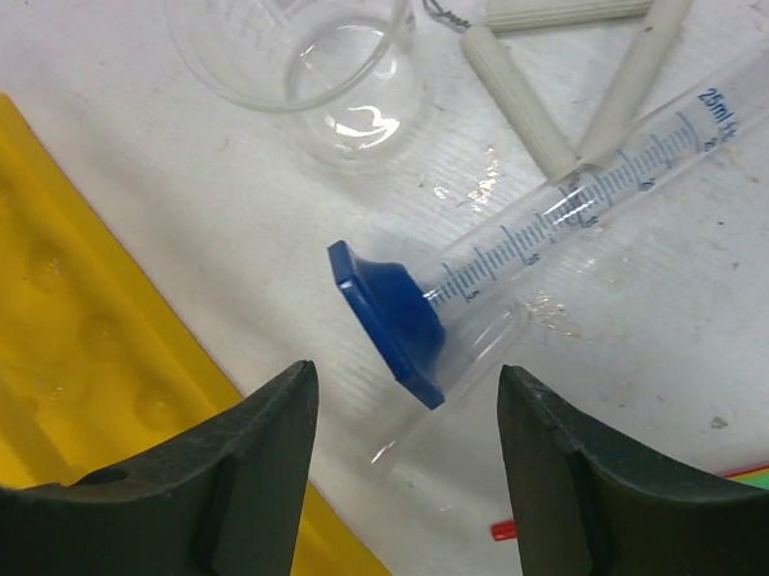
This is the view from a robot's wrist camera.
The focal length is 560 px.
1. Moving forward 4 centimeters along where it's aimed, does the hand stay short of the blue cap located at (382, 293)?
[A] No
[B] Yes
[A]
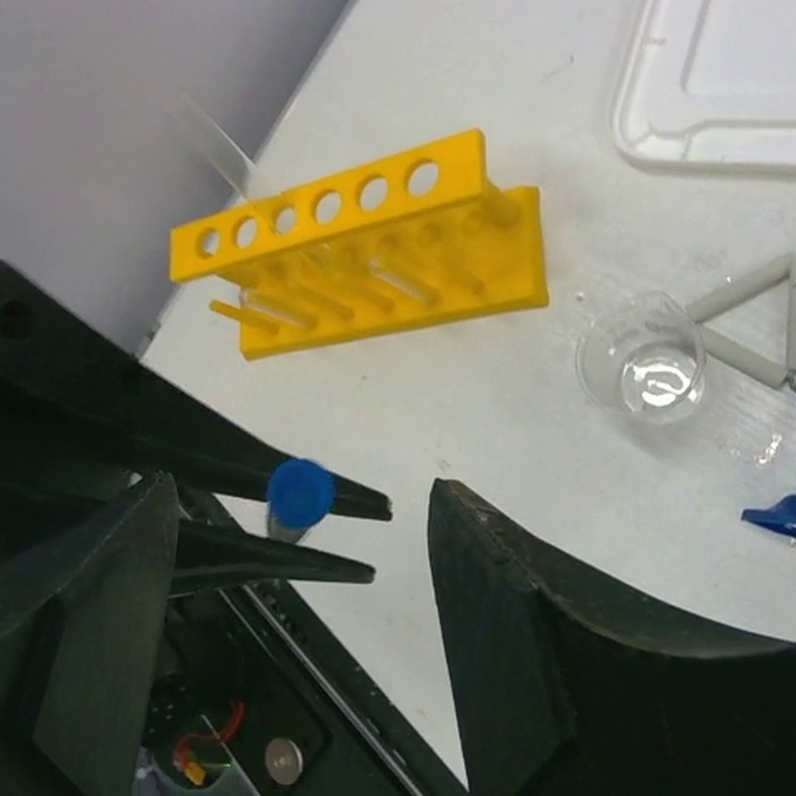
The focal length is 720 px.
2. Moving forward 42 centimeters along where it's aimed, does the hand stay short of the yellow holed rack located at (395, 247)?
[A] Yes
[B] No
[B]
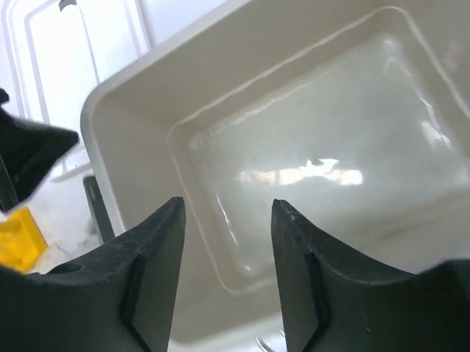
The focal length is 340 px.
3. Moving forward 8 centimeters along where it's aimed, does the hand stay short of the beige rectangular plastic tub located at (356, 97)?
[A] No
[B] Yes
[B]
